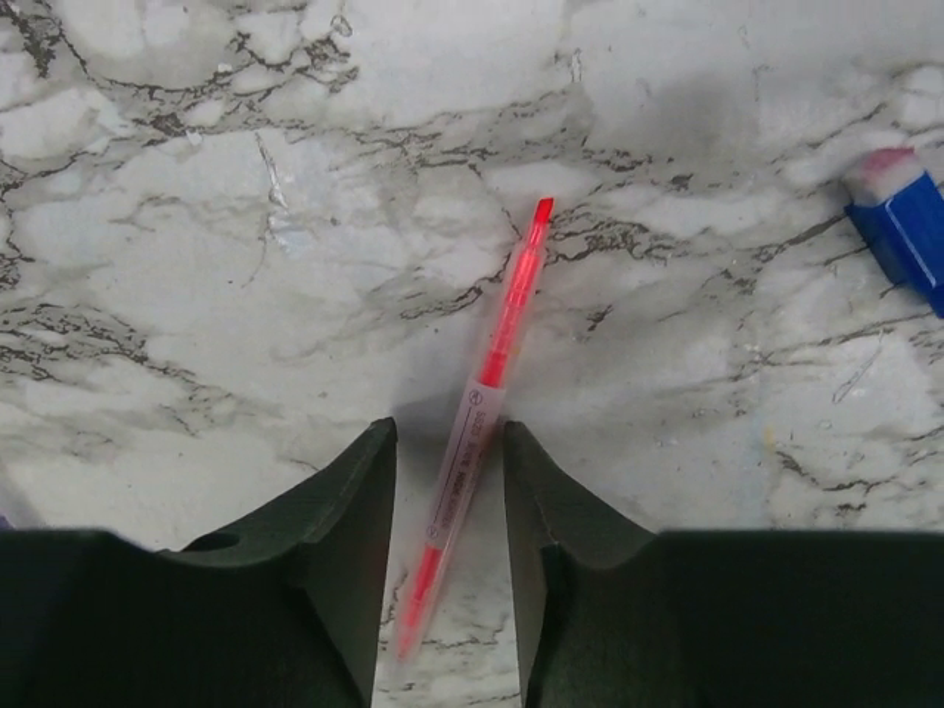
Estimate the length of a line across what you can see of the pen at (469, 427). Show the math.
True span ≈ 1.0 cm
Opposite edges: (455, 423), (491, 434)
Span in the image = √((491 − 455)² + (434 − 423)²) = 38 px
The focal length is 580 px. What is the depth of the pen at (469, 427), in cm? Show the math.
Depth = focal length × true span ÷ span in the image = 580 × 1.0 ÷ 38 = 15.3 cm
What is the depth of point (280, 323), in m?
0.149
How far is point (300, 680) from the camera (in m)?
0.070
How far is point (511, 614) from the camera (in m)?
0.170
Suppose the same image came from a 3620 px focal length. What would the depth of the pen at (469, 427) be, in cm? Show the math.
Depth = focal length × true span ÷ span in the image = 3620 × 1.0 ÷ 38 = 95.3 cm
